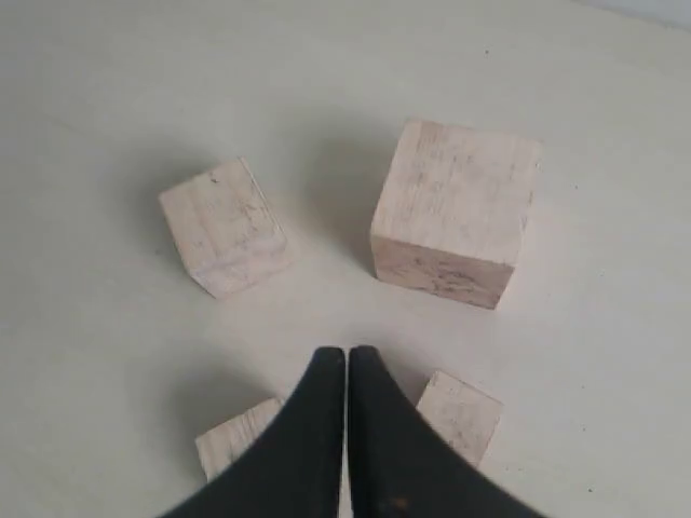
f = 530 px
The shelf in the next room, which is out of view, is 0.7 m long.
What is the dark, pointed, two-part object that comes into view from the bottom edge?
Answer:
A robot gripper
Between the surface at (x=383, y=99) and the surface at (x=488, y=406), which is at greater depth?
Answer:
The surface at (x=383, y=99) is the more distant one.
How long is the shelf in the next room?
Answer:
The shelf in the next room is 0.7 m long.
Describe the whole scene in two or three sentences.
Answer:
Several pale wooden blocks are spread out on a light, plain surface, seen from above. A dark gripper with its fingers close together reaches in from the bottom edge, partly covering the view of the nearest blocks. Soft shadows fall on the surface beside the blocks.
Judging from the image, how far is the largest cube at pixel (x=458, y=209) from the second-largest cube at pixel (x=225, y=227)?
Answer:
Straight line: 13.1 cm.
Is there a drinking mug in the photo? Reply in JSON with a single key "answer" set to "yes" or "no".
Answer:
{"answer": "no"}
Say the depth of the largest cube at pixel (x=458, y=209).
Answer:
Somewhere near 27.7 cm.
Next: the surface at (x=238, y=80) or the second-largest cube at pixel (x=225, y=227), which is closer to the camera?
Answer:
It looks like the second-largest cube at pixel (x=225, y=227) is nearer.
